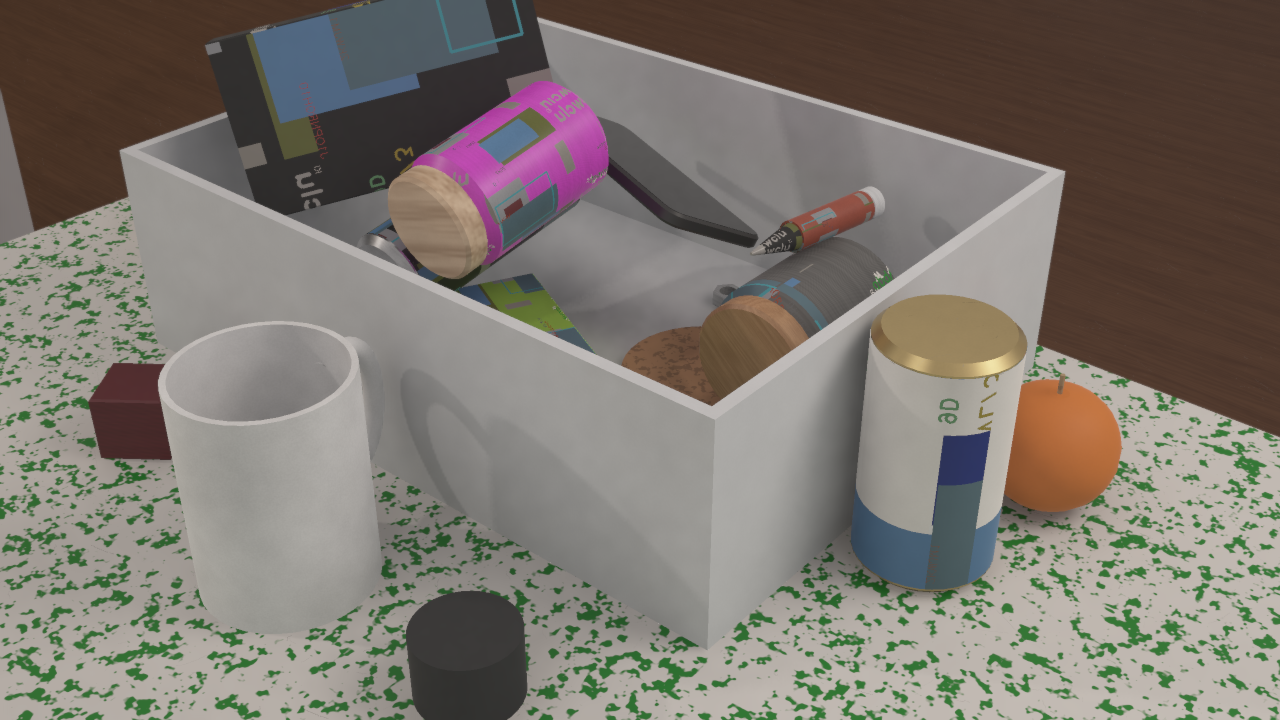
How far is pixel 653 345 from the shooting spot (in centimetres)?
84.5

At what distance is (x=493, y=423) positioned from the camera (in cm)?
67.7

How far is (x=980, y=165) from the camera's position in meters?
0.80

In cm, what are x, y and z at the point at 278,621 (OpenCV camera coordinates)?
(-15.7, 11.4, 64.8)

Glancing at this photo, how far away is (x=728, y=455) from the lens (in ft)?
1.96

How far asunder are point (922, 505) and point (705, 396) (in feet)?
0.60

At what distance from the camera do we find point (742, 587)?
0.65 m

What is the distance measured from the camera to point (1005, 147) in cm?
261.2

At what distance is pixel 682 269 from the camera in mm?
930

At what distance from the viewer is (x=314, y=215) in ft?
2.99

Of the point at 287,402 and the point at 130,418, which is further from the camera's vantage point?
the point at 130,418

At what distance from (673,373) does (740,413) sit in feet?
0.74

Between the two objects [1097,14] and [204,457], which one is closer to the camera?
[204,457]

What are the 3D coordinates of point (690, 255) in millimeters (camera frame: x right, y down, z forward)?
(32, -66, 946)

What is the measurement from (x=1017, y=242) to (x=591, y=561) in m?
0.28

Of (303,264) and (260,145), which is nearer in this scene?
(303,264)

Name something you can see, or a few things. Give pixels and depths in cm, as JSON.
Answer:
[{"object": "can", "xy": [935, 440], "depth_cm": 62.7}, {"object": "phone", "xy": [669, 189], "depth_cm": 81.5}]

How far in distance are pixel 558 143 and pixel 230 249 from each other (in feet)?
0.58
